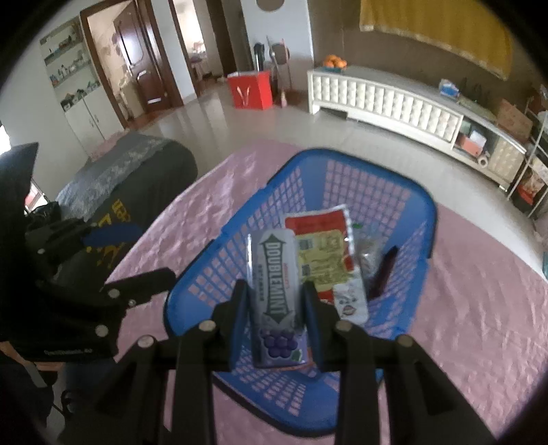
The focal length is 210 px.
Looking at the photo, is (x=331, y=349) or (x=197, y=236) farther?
(x=197, y=236)

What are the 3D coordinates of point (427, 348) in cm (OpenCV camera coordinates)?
(20.4, 15.5, 19.2)

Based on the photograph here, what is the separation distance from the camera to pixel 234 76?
144.6cm

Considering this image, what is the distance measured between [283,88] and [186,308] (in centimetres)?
210.1

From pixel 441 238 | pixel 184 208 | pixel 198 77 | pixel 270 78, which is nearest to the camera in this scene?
pixel 441 238

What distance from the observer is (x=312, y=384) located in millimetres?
196

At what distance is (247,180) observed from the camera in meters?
0.418

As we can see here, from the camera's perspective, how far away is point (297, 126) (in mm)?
1396

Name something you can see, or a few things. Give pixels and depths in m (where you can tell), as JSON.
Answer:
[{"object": "red-and-yellow packet", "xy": [322, 253], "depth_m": 0.229}, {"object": "blue mesh basket", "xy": [219, 270]}, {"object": "grey Doublemint gum pack", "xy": [274, 260], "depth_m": 0.104}]

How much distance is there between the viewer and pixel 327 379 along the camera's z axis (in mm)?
199

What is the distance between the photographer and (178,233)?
1.191 feet

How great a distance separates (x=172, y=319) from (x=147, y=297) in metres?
0.046

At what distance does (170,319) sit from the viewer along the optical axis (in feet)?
0.473

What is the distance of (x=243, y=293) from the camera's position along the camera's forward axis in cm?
9.7

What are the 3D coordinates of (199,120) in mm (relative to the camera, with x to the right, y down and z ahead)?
(-766, -1137, 1802)

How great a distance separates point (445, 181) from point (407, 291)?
125.5cm

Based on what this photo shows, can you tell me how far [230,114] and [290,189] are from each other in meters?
1.880

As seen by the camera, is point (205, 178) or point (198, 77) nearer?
point (205, 178)
